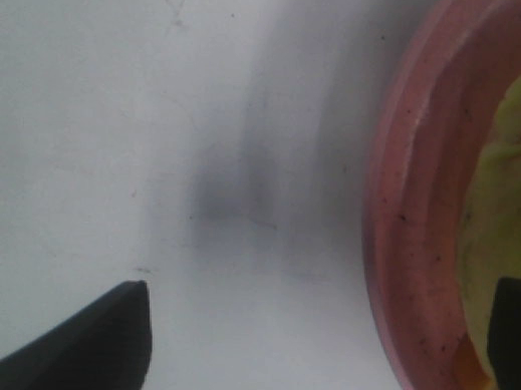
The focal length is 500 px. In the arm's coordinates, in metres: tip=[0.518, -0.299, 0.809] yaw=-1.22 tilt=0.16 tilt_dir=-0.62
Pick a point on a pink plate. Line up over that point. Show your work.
Pink plate: at (503, 15)
Where the gripper would land: (298, 234)
Gap right in the image ≈ 0.064 m
Gap up in the image ≈ 0.071 m
Image right, in the arm's axes = (cos(yaw), sin(yaw)) = (cos(-1.22), sin(-1.22)) = (0.344, -0.939)
Image up, in the arm's axes = (-sin(yaw), cos(yaw)) = (0.939, 0.344)
Move = gap right × image right + gap up × image up = 0.064 × (0.344, -0.939) + 0.071 × (0.939, 0.344) = (0.089, -0.036) m
Goal = tip + move = (0.518, -0.299) + (0.089, -0.036) = (0.607, -0.335) m
Distance to move = √(0.089² + (-0.036)²) = 0.096 m
Lined up before the move (within 0.02 m)? 0.096 ≥ 0.02, so no
